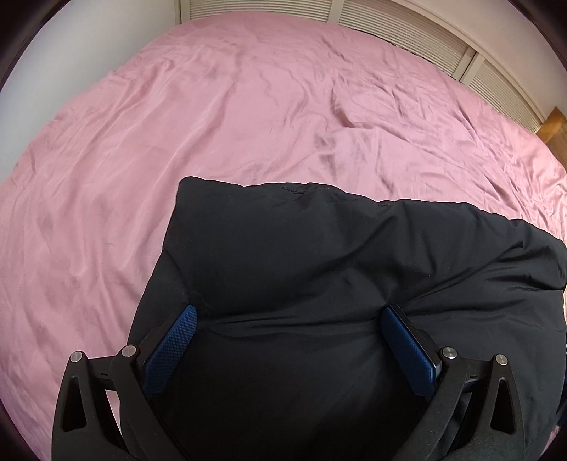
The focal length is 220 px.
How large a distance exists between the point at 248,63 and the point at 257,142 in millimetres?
216

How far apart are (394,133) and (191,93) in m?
0.284

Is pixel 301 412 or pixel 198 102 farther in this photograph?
pixel 198 102

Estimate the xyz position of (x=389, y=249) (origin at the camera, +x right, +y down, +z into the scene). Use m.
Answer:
(0.054, 0.004, 0.107)

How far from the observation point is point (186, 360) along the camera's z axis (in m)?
0.091

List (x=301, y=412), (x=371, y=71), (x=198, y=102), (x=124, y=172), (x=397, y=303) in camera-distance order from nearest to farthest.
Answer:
1. (x=301, y=412)
2. (x=397, y=303)
3. (x=124, y=172)
4. (x=198, y=102)
5. (x=371, y=71)

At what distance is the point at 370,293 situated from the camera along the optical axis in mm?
109

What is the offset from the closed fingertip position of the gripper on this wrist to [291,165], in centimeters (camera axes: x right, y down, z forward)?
(0.3, -10.6, 6.6)

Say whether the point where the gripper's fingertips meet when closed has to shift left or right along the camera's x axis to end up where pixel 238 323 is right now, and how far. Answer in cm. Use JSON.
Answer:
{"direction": "left", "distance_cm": 2.6}

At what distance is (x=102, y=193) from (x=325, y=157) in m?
0.223

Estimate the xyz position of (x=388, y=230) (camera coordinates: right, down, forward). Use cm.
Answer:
(5.4, -0.6, 10.9)

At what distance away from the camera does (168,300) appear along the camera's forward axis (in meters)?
0.104

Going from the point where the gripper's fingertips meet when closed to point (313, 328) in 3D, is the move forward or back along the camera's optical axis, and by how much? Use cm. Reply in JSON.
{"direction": "back", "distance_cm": 2.4}

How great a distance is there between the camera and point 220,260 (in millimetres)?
103

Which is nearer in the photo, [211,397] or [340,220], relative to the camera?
[211,397]

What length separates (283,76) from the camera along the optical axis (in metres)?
0.267

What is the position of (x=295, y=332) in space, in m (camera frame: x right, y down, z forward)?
(0.004, 0.047, 0.105)

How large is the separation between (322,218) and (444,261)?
7.9 centimetres

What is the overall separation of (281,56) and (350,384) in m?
0.481

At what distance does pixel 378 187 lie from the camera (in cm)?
21.1

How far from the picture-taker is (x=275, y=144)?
205 millimetres

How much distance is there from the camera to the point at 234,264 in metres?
0.103

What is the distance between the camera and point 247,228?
0.107 meters

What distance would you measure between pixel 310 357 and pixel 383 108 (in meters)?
0.348

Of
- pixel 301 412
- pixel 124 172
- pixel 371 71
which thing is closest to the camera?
pixel 301 412

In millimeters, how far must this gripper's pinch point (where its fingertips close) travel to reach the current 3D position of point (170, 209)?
114
